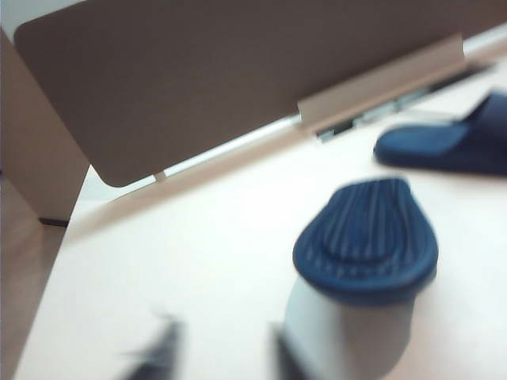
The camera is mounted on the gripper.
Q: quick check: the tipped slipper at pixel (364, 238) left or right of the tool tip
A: right
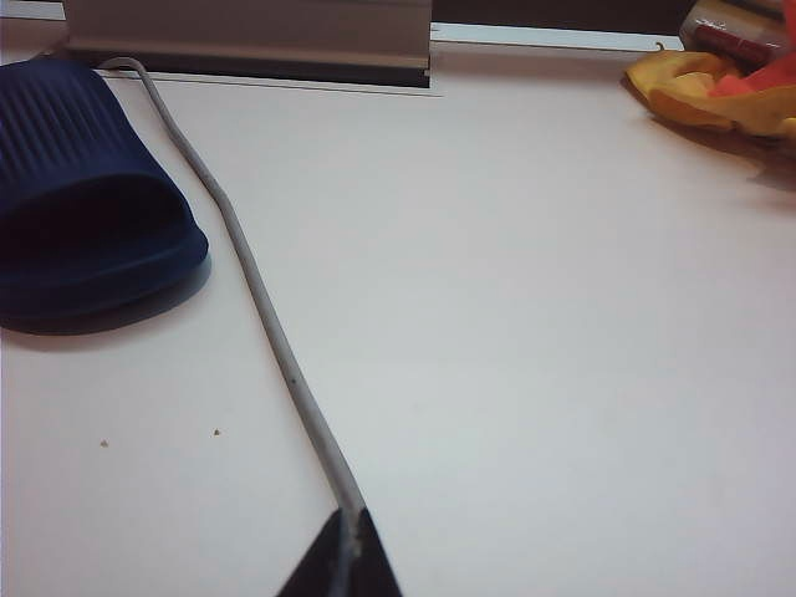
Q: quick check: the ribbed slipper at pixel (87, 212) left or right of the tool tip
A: left
